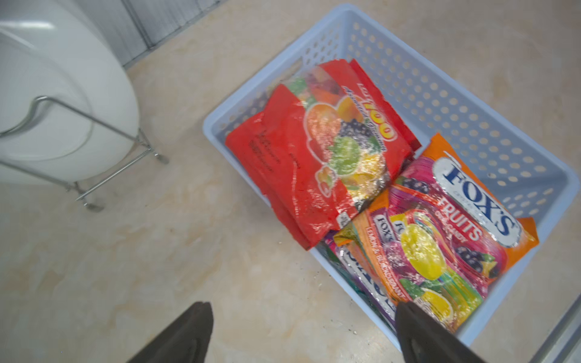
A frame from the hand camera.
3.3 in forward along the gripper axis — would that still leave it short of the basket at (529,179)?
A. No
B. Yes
B.
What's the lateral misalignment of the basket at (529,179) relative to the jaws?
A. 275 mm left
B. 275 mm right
B.
